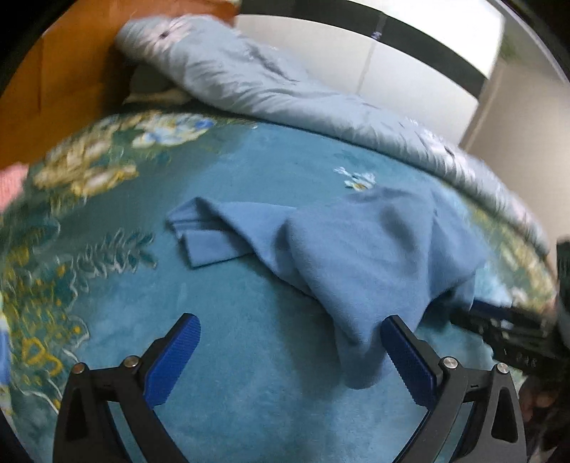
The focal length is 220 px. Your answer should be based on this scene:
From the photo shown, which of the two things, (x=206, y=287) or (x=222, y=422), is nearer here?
(x=222, y=422)

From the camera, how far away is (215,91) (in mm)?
396

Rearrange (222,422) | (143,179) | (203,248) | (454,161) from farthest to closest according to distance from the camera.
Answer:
(454,161) → (143,179) → (203,248) → (222,422)

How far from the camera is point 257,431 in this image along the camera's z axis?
0.101 m

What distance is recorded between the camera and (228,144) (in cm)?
33.8

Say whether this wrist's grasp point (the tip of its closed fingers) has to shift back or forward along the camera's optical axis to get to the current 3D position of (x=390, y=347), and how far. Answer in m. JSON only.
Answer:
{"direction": "back", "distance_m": 0.036}

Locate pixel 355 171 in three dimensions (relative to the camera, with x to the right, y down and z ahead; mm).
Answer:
(124, -146, 372)

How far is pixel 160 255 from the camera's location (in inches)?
6.64

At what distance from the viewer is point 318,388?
12.8 cm

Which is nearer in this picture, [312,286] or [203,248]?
[312,286]

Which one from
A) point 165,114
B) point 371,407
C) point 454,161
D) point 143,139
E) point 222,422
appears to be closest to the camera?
point 222,422

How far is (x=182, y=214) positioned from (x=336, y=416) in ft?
0.714

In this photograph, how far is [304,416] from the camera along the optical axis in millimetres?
113

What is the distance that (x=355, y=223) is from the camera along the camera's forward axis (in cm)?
17.0

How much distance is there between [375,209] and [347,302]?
0.308ft

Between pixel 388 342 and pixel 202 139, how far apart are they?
404 millimetres

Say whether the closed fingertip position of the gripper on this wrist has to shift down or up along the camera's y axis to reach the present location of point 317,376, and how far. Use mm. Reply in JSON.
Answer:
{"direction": "down", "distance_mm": 53}

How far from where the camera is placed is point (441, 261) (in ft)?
0.489

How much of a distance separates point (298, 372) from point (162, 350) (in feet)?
0.315

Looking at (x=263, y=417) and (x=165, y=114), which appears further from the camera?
(x=165, y=114)

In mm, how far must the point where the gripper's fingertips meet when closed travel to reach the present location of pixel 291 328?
35

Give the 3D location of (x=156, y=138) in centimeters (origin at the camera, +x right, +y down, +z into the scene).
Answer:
(-25.1, -21.4, 32.1)

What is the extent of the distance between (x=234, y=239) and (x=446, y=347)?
9.31 inches

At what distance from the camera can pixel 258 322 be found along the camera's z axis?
154 mm

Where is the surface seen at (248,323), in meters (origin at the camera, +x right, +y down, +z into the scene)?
(-0.029, 0.053, 0.151)

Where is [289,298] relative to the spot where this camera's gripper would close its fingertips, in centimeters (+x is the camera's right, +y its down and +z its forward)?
(0.1, 0.4, 4.2)

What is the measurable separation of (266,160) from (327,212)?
0.190 meters
